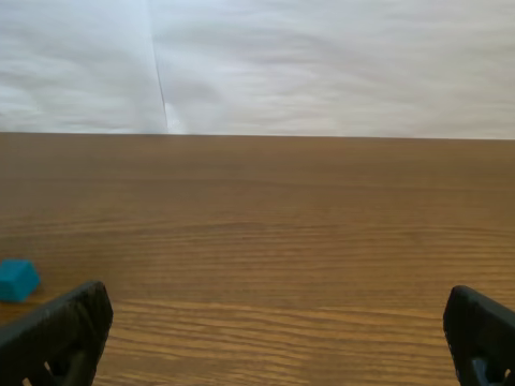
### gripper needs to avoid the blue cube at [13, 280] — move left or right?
right

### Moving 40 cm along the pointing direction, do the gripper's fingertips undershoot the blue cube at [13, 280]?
no

